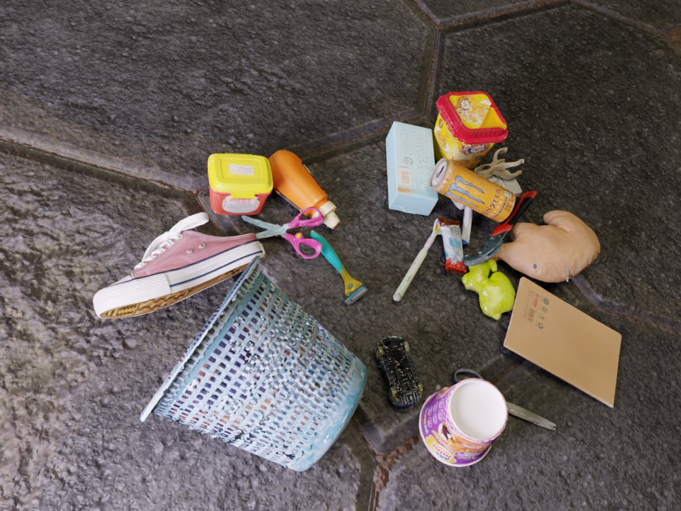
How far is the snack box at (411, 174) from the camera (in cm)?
115.3
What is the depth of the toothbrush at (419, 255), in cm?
106.2
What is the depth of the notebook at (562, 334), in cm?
105.9
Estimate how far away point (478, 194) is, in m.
1.083
